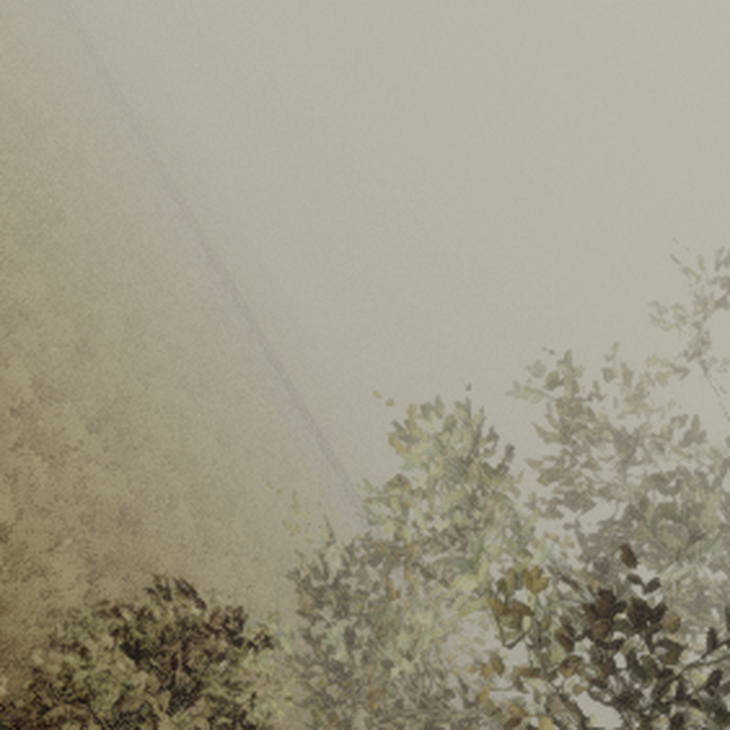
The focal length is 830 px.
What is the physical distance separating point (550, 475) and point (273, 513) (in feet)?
42.1

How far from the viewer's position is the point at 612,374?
9599mm

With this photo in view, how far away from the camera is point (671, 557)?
31.2 ft

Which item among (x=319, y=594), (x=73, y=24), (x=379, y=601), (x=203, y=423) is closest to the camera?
(x=379, y=601)

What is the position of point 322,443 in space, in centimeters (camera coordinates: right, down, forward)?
(-163, 328, 3289)

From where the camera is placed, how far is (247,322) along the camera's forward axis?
33707 mm

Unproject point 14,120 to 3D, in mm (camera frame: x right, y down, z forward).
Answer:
(-7659, -5252, 19550)

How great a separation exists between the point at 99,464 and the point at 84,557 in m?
2.52

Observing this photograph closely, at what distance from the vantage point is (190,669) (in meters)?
7.21

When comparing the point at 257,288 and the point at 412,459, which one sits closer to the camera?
the point at 412,459

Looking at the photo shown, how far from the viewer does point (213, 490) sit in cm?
1786

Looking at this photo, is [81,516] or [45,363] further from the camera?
[45,363]

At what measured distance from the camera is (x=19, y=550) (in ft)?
31.5

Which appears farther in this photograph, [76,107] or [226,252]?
[226,252]

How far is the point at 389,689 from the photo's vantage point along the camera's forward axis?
10.4 meters

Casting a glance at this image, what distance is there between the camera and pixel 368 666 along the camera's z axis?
33.6 ft

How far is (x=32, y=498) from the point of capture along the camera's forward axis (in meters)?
10.5

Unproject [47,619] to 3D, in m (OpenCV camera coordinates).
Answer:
(-3.58, 2.94, 9.45)

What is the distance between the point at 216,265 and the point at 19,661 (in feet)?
86.7

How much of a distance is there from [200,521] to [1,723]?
8.45 metres

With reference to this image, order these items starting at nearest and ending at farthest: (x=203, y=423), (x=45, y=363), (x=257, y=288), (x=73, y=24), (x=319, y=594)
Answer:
(x=319, y=594) → (x=45, y=363) → (x=203, y=423) → (x=73, y=24) → (x=257, y=288)
